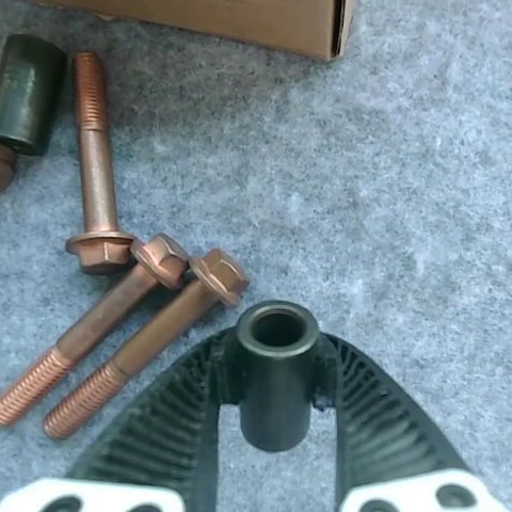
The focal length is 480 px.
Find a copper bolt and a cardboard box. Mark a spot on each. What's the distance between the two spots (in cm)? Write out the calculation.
Copper bolt: at (221, 282), depth ≈ 14.3 cm
Cardboard box: at (306, 27), depth ≈ 15.4 cm
Gap across the image ≈ 8.4 cm
Depth gap = 15.4 - 14.3 = 1.1 cm
Total distance = √(gap across the image² + depth gap²) = √(8.4² + 1.1²) = 8.5 cm
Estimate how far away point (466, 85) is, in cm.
16.4
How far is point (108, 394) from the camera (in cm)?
14.4
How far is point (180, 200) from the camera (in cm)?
16.0
